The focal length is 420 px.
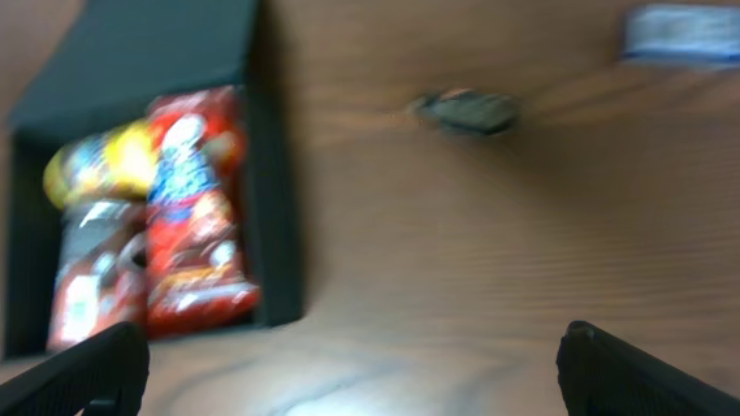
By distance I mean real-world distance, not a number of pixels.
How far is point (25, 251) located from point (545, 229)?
0.404 m

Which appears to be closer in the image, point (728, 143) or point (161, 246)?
point (161, 246)

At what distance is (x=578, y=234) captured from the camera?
1.059 ft

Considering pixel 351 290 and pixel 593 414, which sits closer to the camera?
pixel 593 414

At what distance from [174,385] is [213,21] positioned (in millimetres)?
308

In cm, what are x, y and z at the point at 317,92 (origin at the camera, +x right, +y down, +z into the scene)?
(-4.7, -10.3, 37.3)

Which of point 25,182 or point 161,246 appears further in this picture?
point 25,182

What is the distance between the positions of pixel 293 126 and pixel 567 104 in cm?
22.8

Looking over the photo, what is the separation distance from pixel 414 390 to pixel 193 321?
6.67 inches

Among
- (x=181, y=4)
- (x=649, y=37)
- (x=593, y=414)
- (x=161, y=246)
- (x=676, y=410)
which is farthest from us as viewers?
(x=181, y=4)

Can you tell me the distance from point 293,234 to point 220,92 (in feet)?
0.408

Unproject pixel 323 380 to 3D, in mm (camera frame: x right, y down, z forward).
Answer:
(-37, 133, 327)

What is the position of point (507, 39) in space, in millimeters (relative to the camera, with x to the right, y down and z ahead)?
(116, -142, 358)

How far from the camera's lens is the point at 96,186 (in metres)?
0.321

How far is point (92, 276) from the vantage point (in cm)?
29.5

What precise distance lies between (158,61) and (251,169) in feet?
0.427

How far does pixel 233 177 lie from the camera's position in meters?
0.290

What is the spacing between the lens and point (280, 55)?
385mm

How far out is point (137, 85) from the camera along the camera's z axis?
31.1 cm

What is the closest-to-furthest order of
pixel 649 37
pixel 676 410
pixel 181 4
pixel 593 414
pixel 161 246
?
1. pixel 676 410
2. pixel 593 414
3. pixel 161 246
4. pixel 649 37
5. pixel 181 4

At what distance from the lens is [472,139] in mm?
346

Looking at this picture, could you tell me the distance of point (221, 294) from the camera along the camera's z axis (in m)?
0.270

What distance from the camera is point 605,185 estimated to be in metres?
0.326
